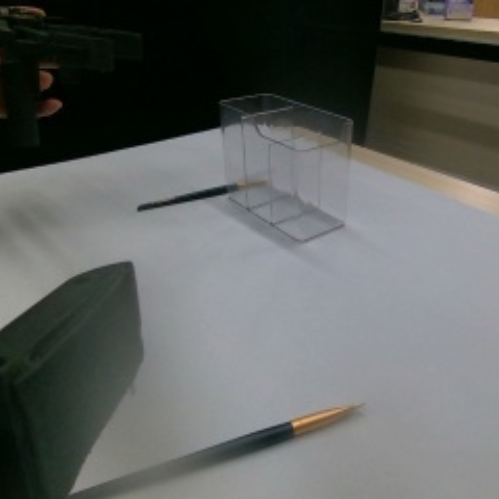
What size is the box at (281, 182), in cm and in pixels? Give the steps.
Actual span ~ 12.8 cm
Edges: (278, 228), (288, 99)
Apparent span = sqrt((288 - 278)**2 + (228 - 99)**2) = 129 px
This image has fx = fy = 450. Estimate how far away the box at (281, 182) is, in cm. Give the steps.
Distance = focal length * actual span / apparent span = 450 * 12.8 / 129 = 44.7 cm
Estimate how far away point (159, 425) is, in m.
0.24
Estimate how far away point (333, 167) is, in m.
0.39
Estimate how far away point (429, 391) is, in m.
0.26
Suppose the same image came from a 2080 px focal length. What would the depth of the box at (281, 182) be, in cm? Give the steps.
Distance = focal length * actual span / apparent span = 2080 * 12.8 / 129 = 206.4 cm
